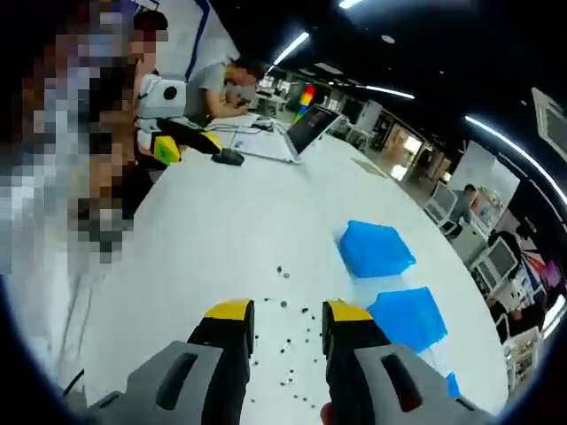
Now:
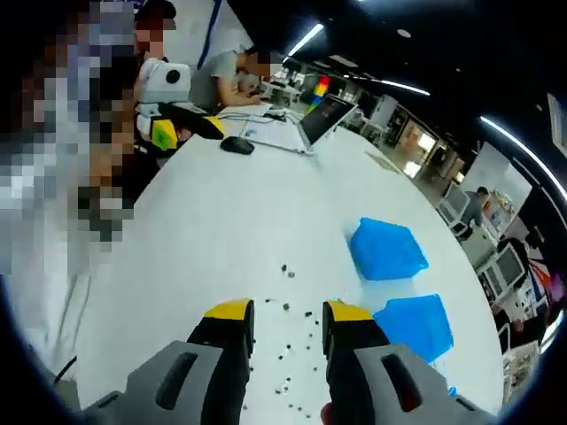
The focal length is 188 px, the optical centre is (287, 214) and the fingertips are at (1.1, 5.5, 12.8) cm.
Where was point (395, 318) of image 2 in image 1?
[387, 310]
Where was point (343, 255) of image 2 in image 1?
[333, 256]
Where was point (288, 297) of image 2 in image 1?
[285, 295]
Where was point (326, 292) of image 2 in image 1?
[322, 291]
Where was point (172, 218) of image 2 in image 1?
[171, 227]
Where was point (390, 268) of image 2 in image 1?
[379, 266]
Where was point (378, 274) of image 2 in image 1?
[368, 272]
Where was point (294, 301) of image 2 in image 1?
[291, 299]
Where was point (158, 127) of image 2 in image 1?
[160, 144]
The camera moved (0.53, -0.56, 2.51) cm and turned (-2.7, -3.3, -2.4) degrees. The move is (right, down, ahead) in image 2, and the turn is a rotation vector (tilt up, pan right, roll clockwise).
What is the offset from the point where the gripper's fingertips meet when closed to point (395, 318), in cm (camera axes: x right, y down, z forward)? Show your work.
In image 1: (387, 310)
Lens distortion: too large to triangulate
Depth by eye ≈ 20.3 cm
Right of the camera ≈ 15.2 cm
Down from the camera ≈ 14.7 cm
From the fingertips = (right, down, depth) − fingertips = (15.2, 14.7, 20.3) − (1.1, 5.5, 12.8) = (14.1, 9.2, 7.5) cm
Between the fingers? no
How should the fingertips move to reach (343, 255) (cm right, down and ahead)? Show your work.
In image 1: (333, 256)
Lens distortion: small
Without the rotation = (333, 256) rotated by (2.7, 3.3, 2.4) degrees = (343, 249)
Shift in y = 249 − 255 = -6 px, too small to triangulate
Depth by eye ≈ 34.2 cm
Right of the camera ≈ 10.6 cm
Down from the camera ≈ 7.9 cm
From the fingertips = (right, down, depth) − fingertips = (10.6, 7.9, 34.2) − (1.1, 5.5, 12.8) = (9.5, 2.4, 21.4) cm
Between the fingers? no
